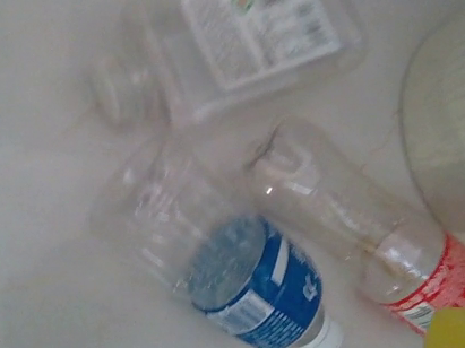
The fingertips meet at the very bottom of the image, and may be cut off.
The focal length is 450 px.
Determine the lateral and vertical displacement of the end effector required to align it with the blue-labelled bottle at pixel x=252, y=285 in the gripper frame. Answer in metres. Right: 0.025 metres, down: 0.073 metres.
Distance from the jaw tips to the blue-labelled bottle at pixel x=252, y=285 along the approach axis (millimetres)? Roughly 100 millimetres.
